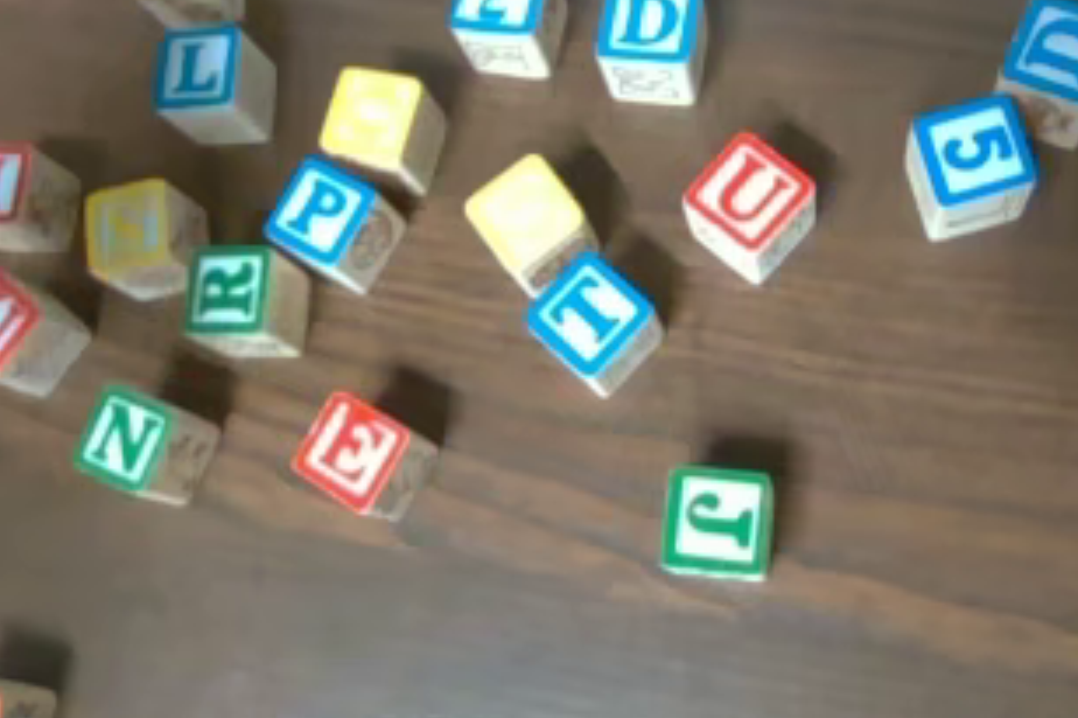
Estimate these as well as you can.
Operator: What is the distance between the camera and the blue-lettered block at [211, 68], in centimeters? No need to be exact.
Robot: about 39 cm
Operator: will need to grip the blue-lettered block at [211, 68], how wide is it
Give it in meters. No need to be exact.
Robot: about 0.04 m
